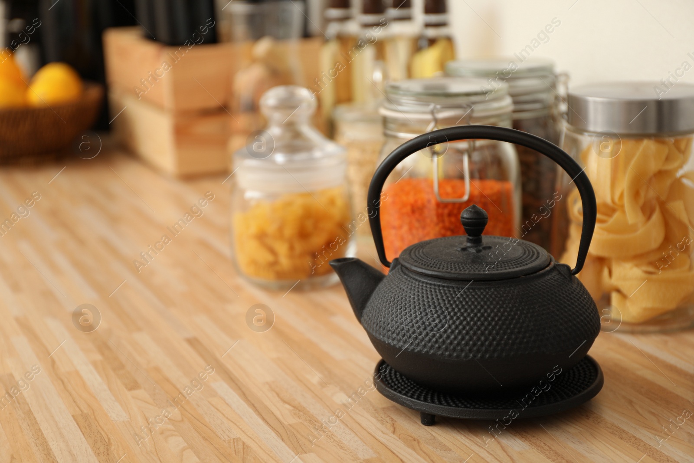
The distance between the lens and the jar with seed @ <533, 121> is 0.994 metres.
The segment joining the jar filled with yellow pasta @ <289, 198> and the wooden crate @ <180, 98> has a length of 0.406 metres.
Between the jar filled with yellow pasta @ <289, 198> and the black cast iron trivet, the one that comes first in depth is the black cast iron trivet.
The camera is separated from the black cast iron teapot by 0.748 metres.
